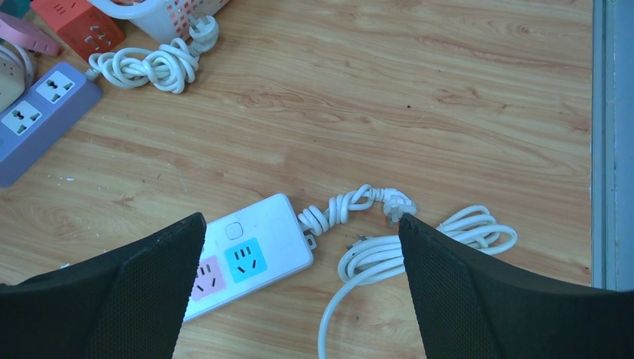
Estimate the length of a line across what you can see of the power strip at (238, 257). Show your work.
Physical size: about 7.8 cm
Endpoints: (221, 218), (253, 291)
Size in the image = sqrt((253 - 221)^2 + (291 - 218)^2) = 80 px
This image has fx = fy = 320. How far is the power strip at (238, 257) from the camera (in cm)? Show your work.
Distance from the camera = focal length * physical size / size in the image = 320 * 7.8 / 80 = 31.2 cm
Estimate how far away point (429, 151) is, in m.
0.37
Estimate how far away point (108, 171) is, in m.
0.37
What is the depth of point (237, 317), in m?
0.32
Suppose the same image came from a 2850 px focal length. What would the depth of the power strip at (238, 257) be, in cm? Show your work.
Distance from the camera = focal length * physical size / size in the image = 2850 * 7.8 / 80 = 277.9 cm
